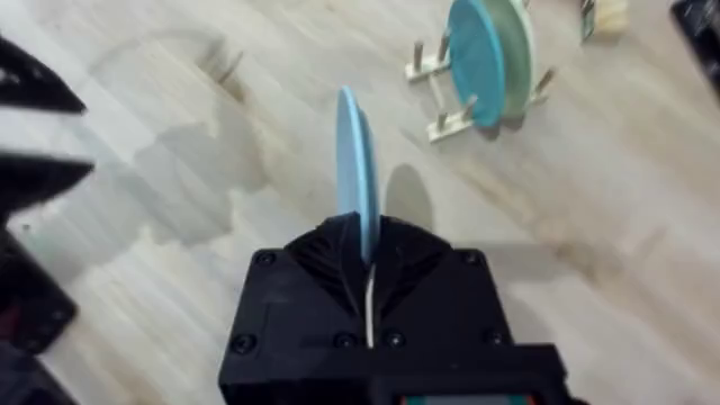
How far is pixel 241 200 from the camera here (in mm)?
449

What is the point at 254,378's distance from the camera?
3.93 inches

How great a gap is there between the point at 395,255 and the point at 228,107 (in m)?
0.373

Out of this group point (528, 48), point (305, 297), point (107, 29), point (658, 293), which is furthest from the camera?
point (107, 29)

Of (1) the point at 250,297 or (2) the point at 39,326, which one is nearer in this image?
(1) the point at 250,297

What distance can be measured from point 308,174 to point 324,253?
0.977ft

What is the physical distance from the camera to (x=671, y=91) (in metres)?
0.409

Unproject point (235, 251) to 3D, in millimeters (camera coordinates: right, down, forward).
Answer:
(-139, 59, 443)

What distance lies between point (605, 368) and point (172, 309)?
17.38 inches

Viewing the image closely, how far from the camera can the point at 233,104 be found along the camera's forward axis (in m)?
0.463

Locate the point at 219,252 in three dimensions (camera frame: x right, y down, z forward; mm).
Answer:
(-157, 61, 445)

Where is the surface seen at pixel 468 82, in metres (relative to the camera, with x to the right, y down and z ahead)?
(0.100, -0.111, 0.399)

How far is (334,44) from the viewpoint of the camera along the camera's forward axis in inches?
17.95

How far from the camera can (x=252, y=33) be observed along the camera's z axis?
0.469 meters

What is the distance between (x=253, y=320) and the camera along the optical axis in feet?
0.401

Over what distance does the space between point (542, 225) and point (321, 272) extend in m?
0.329

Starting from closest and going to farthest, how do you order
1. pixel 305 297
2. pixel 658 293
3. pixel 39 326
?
pixel 305 297 → pixel 658 293 → pixel 39 326

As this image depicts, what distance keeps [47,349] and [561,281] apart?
0.553m

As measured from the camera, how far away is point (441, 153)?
429 millimetres

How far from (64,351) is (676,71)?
2.324ft

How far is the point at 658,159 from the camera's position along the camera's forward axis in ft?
1.326

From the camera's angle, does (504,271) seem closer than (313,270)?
No

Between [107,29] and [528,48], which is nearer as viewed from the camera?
[528,48]
